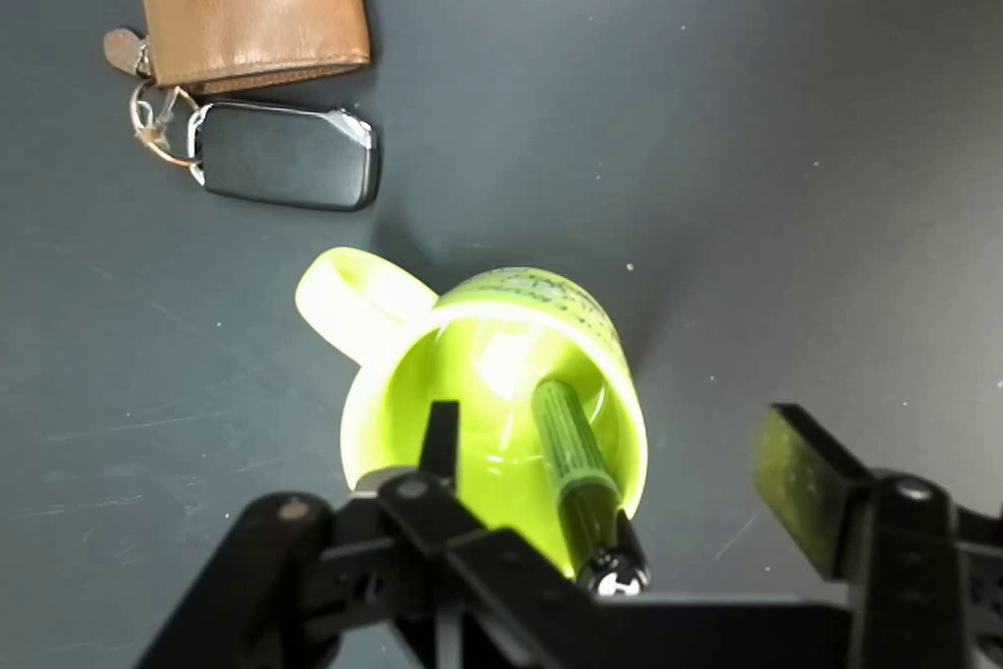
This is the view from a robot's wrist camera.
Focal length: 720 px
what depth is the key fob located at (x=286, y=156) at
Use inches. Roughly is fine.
11 inches
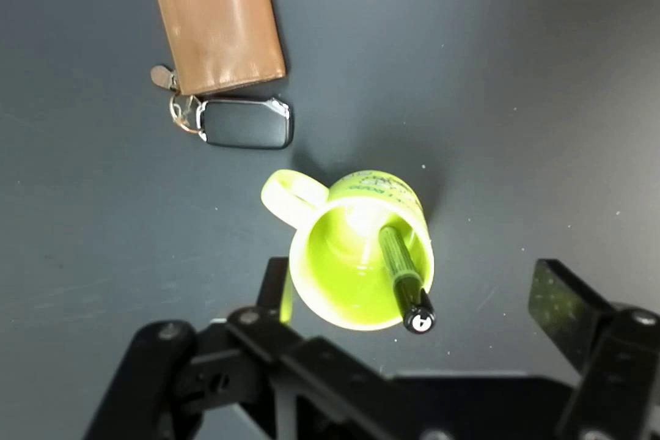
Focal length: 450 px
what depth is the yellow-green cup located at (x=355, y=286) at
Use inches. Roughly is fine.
13 inches
